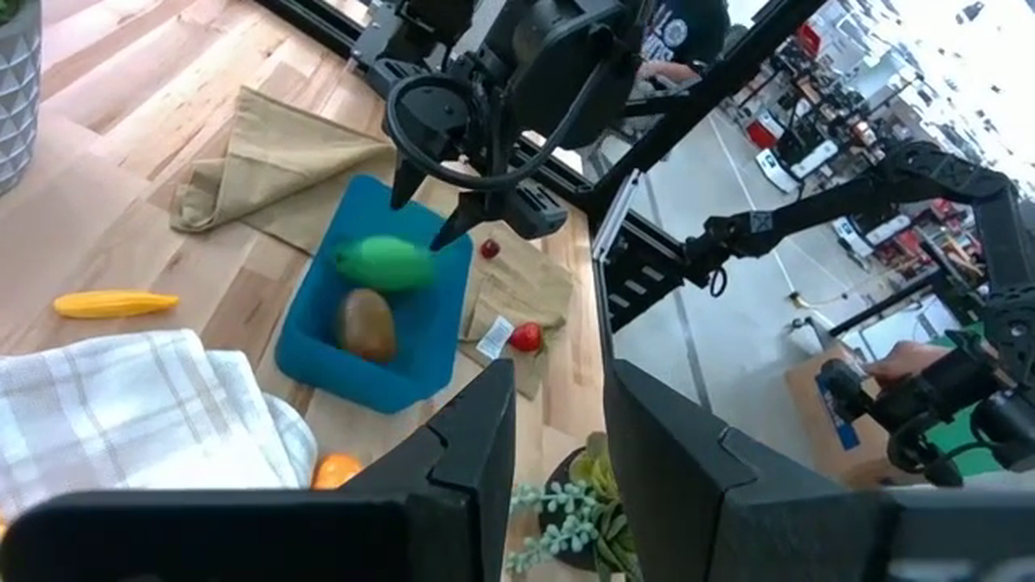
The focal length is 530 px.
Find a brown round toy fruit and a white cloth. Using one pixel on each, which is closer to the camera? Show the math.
Brown round toy fruit: pixel (364, 325), depth: about 40.1 cm
White cloth: pixel (138, 411), depth: about 29.8 cm
Comparison: 29.8 < 40.1
Closer: white cloth
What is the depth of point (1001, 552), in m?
0.037
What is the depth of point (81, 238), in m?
0.355
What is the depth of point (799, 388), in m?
3.048
